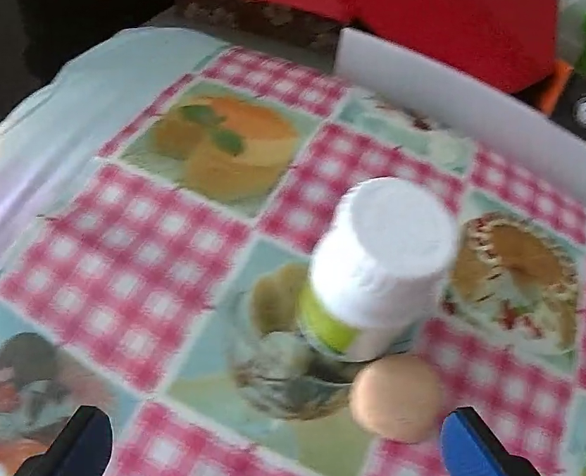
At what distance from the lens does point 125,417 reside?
0.20 m

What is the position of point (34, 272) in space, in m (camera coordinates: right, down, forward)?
(-0.162, 0.018, 0.236)

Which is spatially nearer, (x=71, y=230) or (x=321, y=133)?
(x=71, y=230)

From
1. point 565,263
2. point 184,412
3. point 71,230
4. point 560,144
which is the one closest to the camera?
point 184,412

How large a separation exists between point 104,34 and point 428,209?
0.57 m

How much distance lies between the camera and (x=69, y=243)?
253 mm

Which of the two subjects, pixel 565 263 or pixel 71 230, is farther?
pixel 565 263

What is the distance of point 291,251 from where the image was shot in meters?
0.27

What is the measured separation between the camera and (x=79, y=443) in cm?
8.3

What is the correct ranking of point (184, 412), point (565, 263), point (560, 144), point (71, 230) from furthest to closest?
point (560, 144), point (565, 263), point (71, 230), point (184, 412)

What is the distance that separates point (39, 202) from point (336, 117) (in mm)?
238

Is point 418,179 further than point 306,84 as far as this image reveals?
No

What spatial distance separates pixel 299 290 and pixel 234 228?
0.195 feet

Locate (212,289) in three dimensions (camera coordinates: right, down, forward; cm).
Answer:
(-4.8, 3.0, 25.2)

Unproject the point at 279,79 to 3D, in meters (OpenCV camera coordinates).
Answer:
(-0.011, -0.143, 0.369)

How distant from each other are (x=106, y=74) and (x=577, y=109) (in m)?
0.44

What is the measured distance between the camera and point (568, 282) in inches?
11.24

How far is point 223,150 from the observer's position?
1.028 feet

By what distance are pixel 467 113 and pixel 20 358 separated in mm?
418

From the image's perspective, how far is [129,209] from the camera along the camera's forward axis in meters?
0.28

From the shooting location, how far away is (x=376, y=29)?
0.39 meters

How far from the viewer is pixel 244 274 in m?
0.26
